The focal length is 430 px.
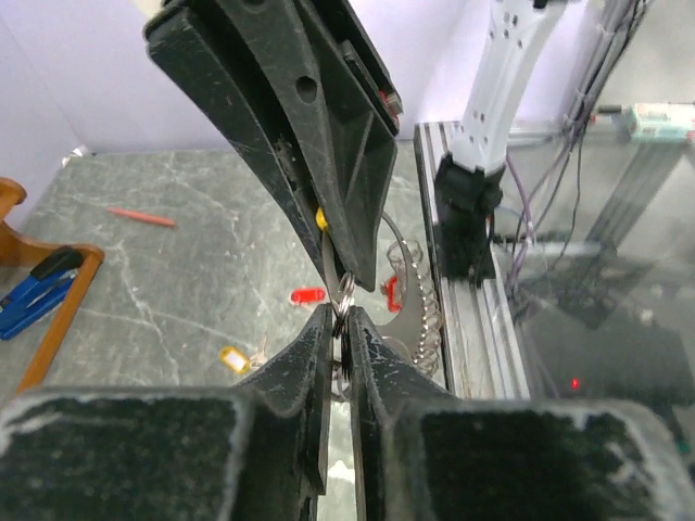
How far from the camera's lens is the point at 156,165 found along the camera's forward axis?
2.747ft

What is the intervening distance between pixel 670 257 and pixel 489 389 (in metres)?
0.381

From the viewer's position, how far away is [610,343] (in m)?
0.553

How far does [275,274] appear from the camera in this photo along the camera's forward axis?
65.0 centimetres

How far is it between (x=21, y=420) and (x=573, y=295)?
0.672 metres

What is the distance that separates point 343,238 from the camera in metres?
0.166

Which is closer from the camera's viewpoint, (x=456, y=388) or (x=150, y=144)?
(x=456, y=388)

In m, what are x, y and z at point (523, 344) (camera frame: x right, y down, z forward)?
(0.233, 0.107, 0.557)

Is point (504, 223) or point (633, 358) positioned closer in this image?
point (633, 358)

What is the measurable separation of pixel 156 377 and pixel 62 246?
26.1 cm

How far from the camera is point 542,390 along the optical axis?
51.7 centimetres

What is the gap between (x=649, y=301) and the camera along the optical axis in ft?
1.951

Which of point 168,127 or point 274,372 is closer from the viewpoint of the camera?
point 274,372

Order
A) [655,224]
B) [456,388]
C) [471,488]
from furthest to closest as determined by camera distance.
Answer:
[655,224] → [456,388] → [471,488]

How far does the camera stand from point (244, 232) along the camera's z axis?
708mm

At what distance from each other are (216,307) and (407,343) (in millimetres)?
460

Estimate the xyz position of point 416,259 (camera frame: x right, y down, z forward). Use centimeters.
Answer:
(4.6, -0.2, 28.2)

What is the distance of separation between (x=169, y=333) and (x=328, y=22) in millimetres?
523

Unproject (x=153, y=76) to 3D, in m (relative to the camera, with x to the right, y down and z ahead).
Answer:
(-0.362, -0.351, 0.791)

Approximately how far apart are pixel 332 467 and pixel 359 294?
235 mm

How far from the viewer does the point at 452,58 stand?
2.474 ft

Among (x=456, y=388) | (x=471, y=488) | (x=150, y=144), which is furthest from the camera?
(x=150, y=144)

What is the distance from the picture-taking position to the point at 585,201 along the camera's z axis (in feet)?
2.389
